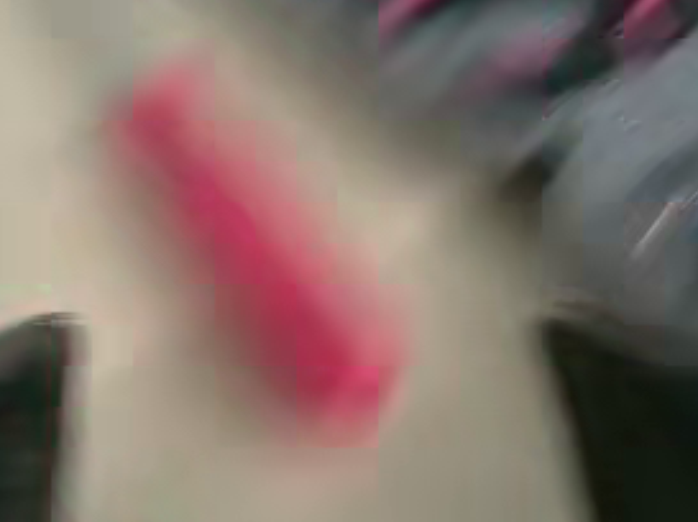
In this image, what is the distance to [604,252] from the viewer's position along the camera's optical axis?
0.202m

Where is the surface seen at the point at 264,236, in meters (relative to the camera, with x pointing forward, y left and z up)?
(0.184, 0.016, 0.004)

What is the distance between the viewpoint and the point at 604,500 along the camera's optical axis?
9.4 centimetres

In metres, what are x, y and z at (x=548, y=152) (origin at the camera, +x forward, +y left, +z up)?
(0.217, -0.041, 0.023)

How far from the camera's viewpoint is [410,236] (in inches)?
8.01

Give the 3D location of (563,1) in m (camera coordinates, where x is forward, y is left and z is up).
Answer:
(0.258, -0.053, 0.065)

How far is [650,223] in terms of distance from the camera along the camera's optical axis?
0.209 meters

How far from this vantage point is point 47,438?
0.284 ft

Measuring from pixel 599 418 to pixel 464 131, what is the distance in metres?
0.129

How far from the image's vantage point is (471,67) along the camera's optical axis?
0.232m

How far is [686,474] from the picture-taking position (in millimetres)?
78

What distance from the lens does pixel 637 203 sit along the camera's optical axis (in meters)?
0.213

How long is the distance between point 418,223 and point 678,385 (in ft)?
0.416

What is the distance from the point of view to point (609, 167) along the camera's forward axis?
8.62 inches
